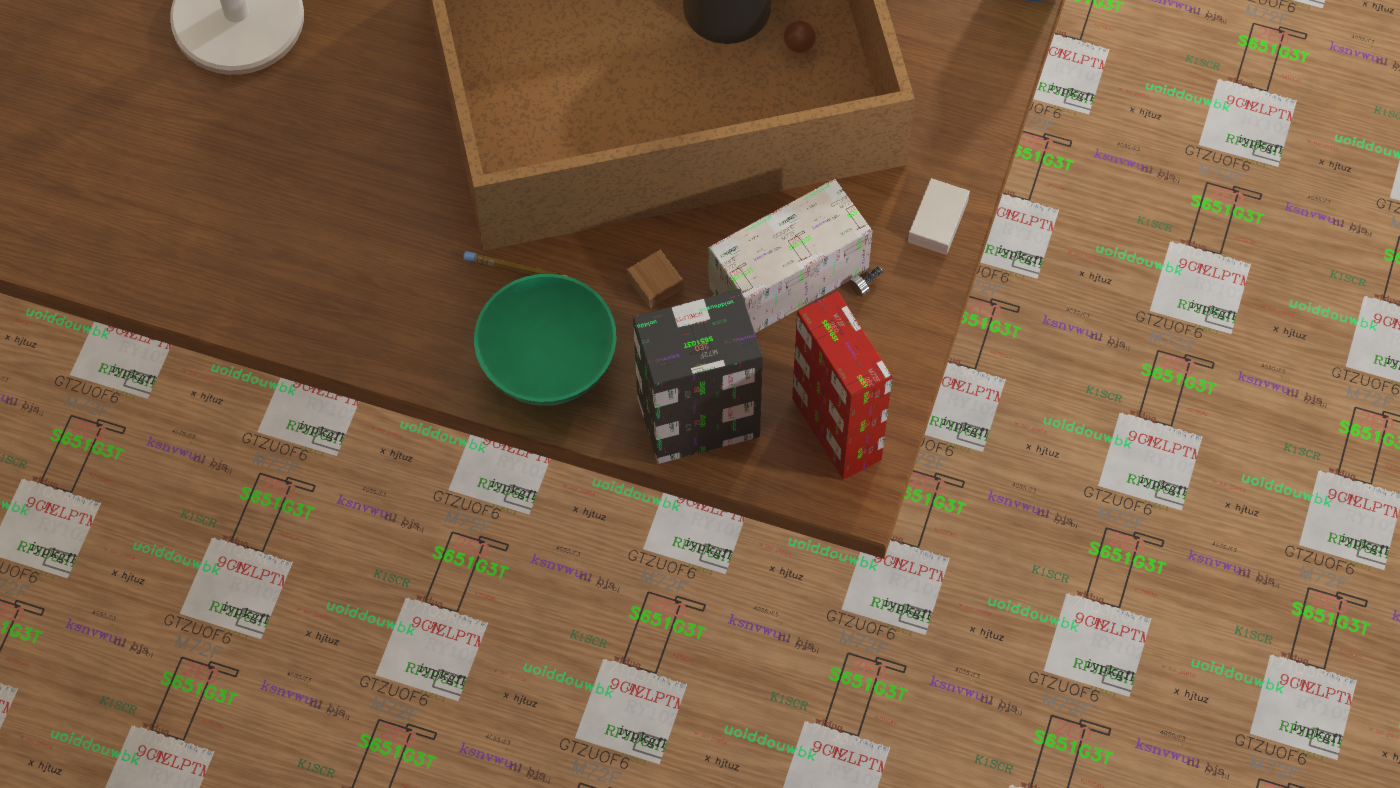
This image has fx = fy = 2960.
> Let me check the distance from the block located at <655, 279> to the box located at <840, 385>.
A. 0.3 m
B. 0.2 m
A
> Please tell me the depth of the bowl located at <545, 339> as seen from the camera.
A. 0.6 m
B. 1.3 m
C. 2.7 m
C
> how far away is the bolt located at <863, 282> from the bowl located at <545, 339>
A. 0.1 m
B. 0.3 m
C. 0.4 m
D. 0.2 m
B
